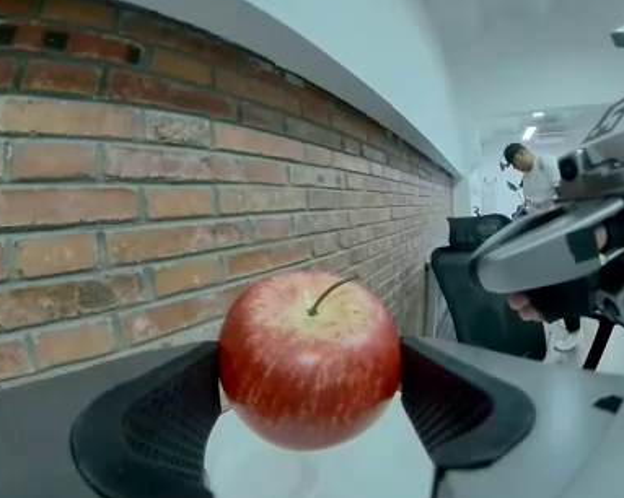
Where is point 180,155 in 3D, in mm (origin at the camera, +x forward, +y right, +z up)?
(336, -205, 142)

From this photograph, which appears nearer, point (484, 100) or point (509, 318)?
point (509, 318)

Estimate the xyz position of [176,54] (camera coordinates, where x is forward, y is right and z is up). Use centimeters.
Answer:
(30.0, -22.3, 31.4)

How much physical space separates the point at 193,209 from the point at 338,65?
41.0 centimetres

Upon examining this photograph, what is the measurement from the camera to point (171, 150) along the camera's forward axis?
0.33 meters

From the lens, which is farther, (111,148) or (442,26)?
(442,26)

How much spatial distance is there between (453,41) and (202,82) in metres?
3.40

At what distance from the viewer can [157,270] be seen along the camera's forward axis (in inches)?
12.68

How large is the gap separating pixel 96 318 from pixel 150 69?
365mm

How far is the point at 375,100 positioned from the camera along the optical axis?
1.998 ft

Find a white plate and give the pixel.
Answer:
(258,490)

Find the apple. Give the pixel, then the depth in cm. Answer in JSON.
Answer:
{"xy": [310, 360], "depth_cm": 7.0}

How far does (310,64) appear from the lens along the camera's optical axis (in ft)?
1.41

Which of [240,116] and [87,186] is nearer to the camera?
[87,186]

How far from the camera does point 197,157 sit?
1.180 ft

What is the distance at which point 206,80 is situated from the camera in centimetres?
35.0

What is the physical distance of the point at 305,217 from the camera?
57.4 centimetres

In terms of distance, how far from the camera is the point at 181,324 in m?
0.35

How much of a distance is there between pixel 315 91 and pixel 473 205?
8.975 ft
